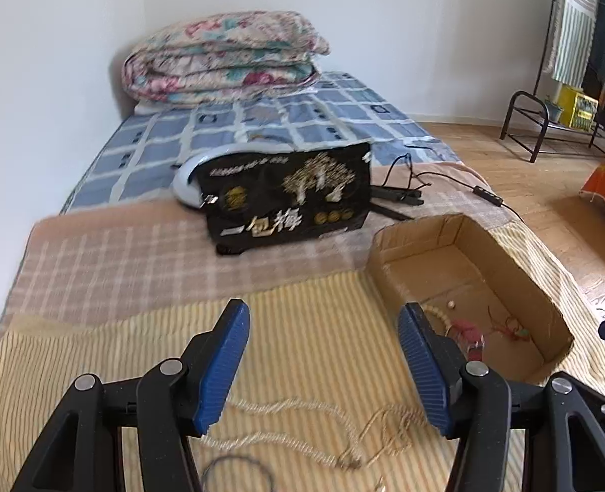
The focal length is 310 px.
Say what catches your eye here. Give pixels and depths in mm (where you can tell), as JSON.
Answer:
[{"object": "red cord charm", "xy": [510, 330]}, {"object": "folded floral quilt", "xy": [224, 57], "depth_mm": 900}, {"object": "yellow striped blanket", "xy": [319, 313], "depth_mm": 369}, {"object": "pale bead bracelet", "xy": [437, 313]}, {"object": "black printed bag", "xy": [286, 202], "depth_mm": 417}, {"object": "red watch", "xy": [470, 338], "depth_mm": 265}]

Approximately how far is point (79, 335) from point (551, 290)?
0.69m

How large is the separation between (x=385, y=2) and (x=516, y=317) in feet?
5.37

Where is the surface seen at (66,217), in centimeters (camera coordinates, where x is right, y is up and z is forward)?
(-47.1, 4.7, 48.1)

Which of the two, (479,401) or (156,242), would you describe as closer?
(479,401)

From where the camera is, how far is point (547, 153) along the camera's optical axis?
1.59 m

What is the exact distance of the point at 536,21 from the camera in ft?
4.13

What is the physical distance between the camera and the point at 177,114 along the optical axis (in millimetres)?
944

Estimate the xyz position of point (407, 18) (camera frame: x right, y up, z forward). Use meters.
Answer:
(0.559, 1.241, 1.285)

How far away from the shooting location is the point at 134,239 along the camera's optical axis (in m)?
0.46

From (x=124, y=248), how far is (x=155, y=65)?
749mm

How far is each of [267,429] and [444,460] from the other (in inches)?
7.12

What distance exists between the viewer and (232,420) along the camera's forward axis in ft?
0.89

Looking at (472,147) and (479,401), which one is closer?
(479,401)

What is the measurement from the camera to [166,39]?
0.78 meters

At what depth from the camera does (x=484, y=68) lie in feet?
5.03

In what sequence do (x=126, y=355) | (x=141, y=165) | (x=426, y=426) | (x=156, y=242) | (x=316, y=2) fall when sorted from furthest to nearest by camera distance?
(x=316, y=2), (x=141, y=165), (x=156, y=242), (x=126, y=355), (x=426, y=426)

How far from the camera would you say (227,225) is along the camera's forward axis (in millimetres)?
405
